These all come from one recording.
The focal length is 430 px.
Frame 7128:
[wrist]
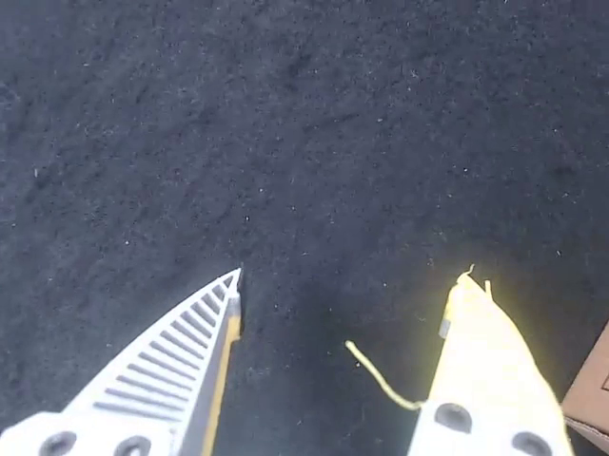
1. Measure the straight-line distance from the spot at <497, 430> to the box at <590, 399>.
About 13.1 cm.
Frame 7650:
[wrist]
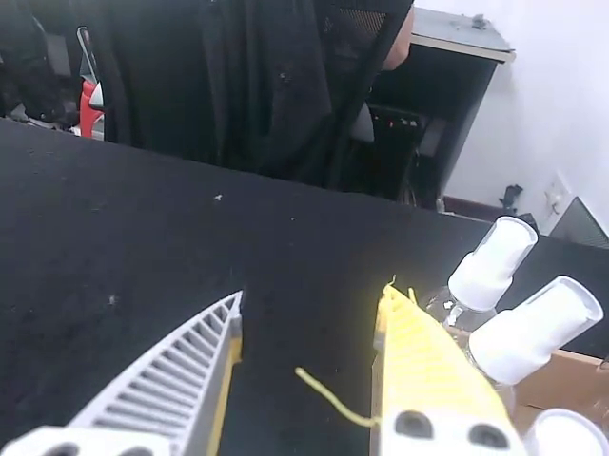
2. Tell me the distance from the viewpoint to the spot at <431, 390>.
About 8.7 cm.
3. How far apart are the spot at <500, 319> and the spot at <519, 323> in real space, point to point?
About 1.0 cm.
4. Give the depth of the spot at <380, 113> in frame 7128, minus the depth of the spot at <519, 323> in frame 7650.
3.1 cm.
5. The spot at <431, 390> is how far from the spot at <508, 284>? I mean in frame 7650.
About 13.1 cm.
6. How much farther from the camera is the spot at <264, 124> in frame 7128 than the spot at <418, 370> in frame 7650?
9.8 cm.
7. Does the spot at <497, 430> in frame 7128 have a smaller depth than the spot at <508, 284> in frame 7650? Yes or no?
Yes.
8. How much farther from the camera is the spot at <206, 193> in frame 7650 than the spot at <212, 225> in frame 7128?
25.4 cm.
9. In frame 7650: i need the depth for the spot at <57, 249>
About 34.4 cm.
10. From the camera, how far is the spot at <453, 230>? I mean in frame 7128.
About 18.3 cm.
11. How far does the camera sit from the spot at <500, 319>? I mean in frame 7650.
About 17.1 cm.
